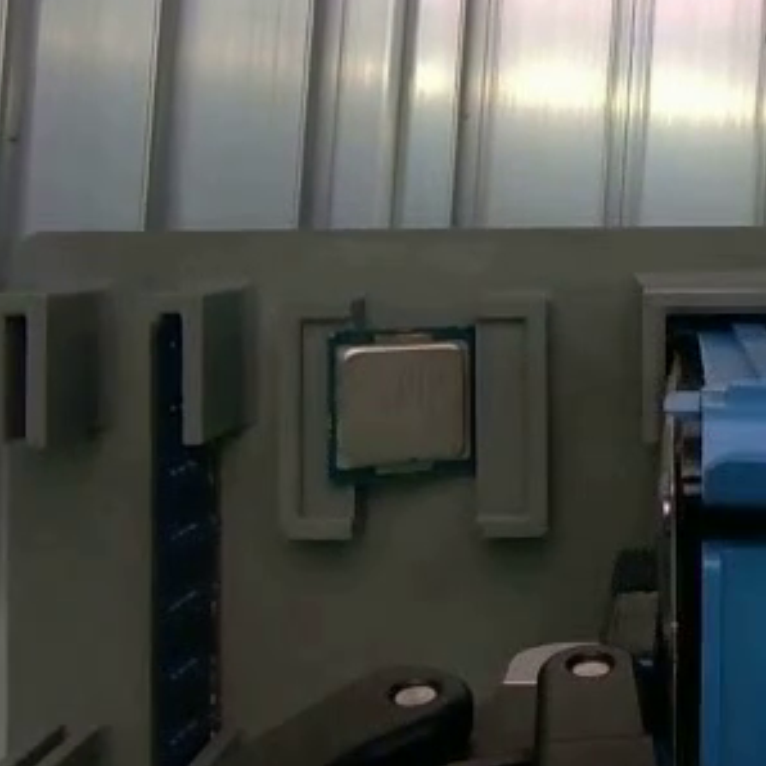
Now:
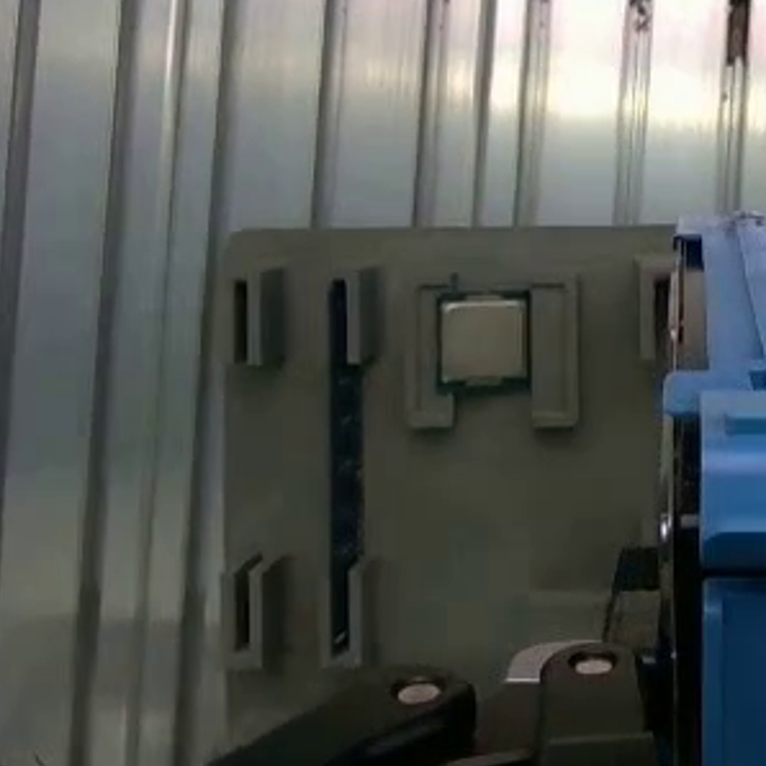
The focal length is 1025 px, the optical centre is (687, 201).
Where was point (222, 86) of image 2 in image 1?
[12, 27]
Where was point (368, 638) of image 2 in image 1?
out of view
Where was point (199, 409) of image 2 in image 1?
out of view
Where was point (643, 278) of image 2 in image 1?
[647, 311]
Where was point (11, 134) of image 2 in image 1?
out of view
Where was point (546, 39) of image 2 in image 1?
out of view
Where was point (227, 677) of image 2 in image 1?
out of view
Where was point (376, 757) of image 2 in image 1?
on the gripper
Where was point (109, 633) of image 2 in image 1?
out of view
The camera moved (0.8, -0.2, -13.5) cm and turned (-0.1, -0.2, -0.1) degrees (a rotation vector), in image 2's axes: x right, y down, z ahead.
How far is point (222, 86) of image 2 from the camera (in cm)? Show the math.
Same point in image 1: (12, 27)
Lens distortion: too large to triangulate
Estimated depth ~ 40.2 cm
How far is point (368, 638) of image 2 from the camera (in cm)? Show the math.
Same point in image 1: out of view, so can't triangulate
Estimated depth ~ 37.8 cm
